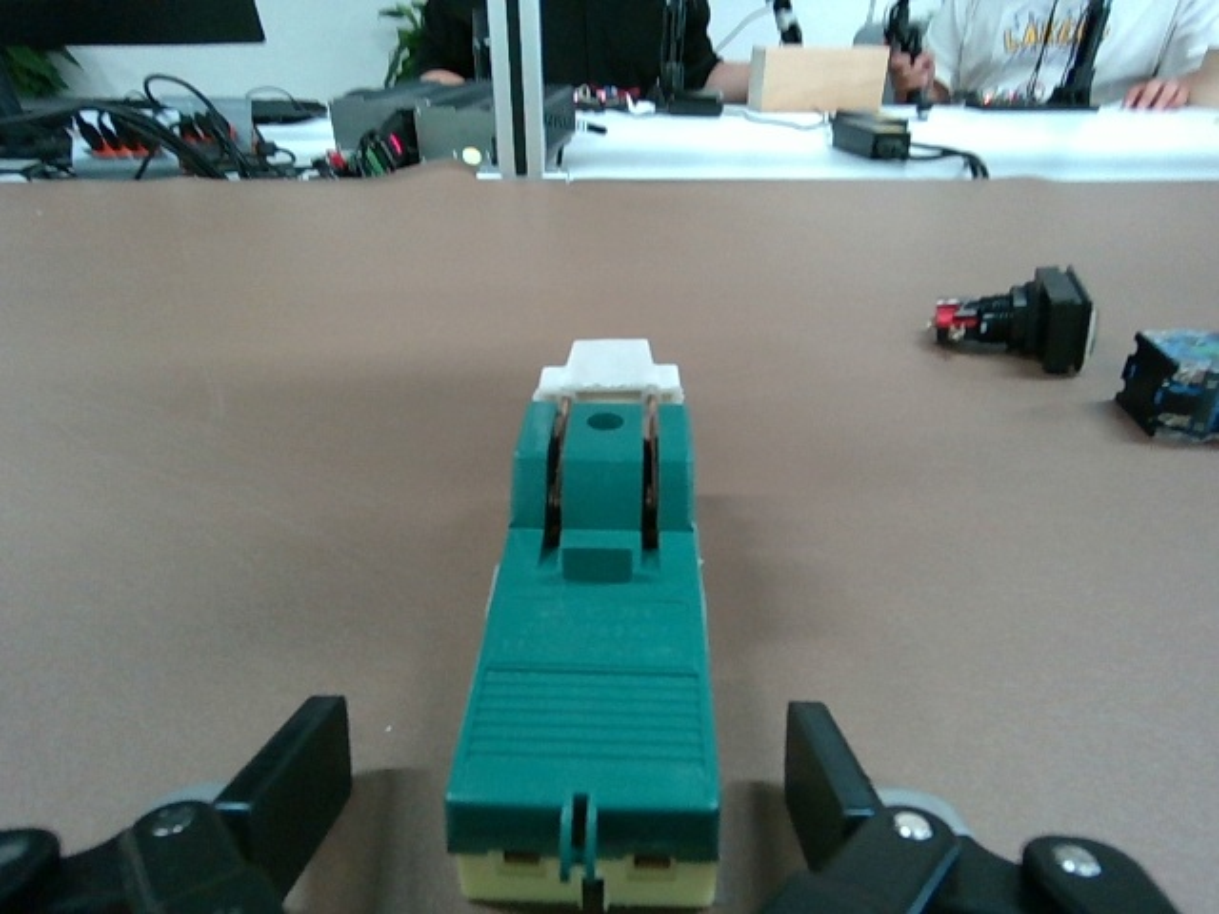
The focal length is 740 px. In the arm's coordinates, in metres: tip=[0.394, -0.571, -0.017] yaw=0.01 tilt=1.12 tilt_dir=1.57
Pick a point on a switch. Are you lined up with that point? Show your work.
Switch: pixel (591, 686)
Where the gripper would land if lowered straight down: (569, 744)
Offset right in the picture ≈ 0.006 m
Offset up in the picture ≈ -0.016 m, after correcting for the viewing angle (in raw pixels, the point is above the landing spot)
Picture right, in the arm's axes = (cos(yaw), sin(yaw)) = (cos(0.01), sin(0.01)) = (1.000, 0.010)
Picture up, in the arm's axes = (-sin(yaw), cos(yaw)) = (-0.010, 1.000)
Move = offset right × picture right + offset up × picture up = 0.006 × (1.000, 0.010) + (-0.016) × (-0.010, 1.000) = (0.006, -0.016) m
New position = tip + move = (0.394, -0.571) + (0.006, -0.016) = (0.400, -0.587) m
Distance to move = √(0.006² + (-0.016)²) = 0.017 m
Lined up (within 0.02 m)? 0.017 < 0.02, so yes
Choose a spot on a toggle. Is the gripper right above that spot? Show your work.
Toggle: pixel (610, 366)
Where the gripper would land if lowered straight down: (569, 744)
Offset right in the picture ≈ 0.009 m
Offset up in the picture ≈ 0.079 m
Picture right, in the arm's axes = (cos(yaw), sin(yaw)) = (cos(0.01), sin(0.01)) = (1.000, 0.010)
Picture up, in the arm's axes = (-sin(yaw), cos(yaw)) = (-0.010, 1.000)
Move = offset right × picture right + offset up × picture up = 0.009 × (1.000, 0.010) + 0.079 × (-0.010, 1.000) = (0.008, 0.079) m
New position = tip + move = (0.394, -0.571) + (0.008, 0.079) = (0.402, -0.492) m
Distance to move = √(0.008² + 0.079²) = 0.079 m
Lined up (within 0.02 m)? 0.079 ≥ 0.02, so no
